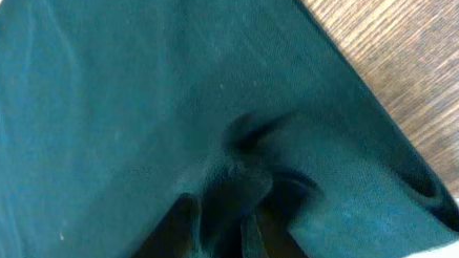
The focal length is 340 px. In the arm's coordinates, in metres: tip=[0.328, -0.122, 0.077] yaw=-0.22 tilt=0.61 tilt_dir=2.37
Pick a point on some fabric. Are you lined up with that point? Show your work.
Fabric: pixel (164, 90)
Spot straight below the gripper: (309, 137)
Error right in the picture ≈ -0.096 m
Error up in the picture ≈ 0.014 m
Picture right, in the arm's axes = (cos(yaw), sin(yaw)) = (cos(-0.22), sin(-0.22)) = (0.976, -0.218)
Picture up, in the arm's axes = (-sin(yaw), cos(yaw)) = (0.218, 0.976)
Move = error right · picture right + error up · picture up = -0.096 · (0.976, -0.218) + 0.014 · (0.218, 0.976) = (-0.091, 0.035) m
Goal = tip + move = (0.328, -0.122) + (-0.091, 0.035) = (0.237, -0.087) m
Length of the move = √((-0.091)² + 0.035²) = 0.097 m
Lined up (within 0.02 m)? 0.097 ≥ 0.02, so no
